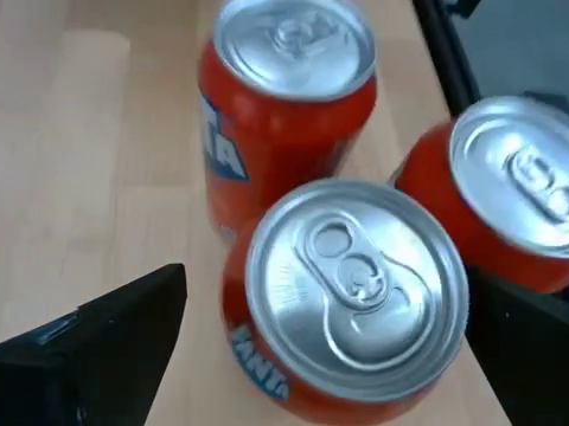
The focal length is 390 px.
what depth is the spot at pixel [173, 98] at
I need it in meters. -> About 0.260 meters.
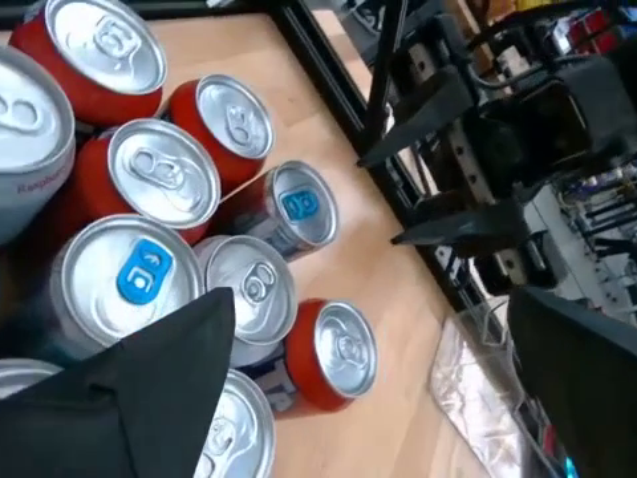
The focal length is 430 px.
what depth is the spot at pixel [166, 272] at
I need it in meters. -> About 0.161 meters.
